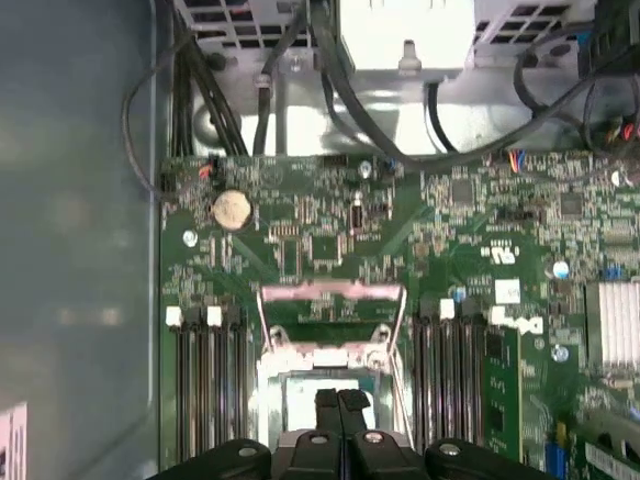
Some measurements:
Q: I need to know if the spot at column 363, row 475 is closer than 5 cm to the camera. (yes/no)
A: No
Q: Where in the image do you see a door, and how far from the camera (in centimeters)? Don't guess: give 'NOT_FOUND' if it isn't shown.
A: NOT_FOUND
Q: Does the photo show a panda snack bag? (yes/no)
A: No
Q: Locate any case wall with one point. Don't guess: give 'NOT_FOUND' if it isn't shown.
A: column 63, row 249
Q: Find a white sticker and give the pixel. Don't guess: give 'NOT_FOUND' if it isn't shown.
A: column 6, row 451
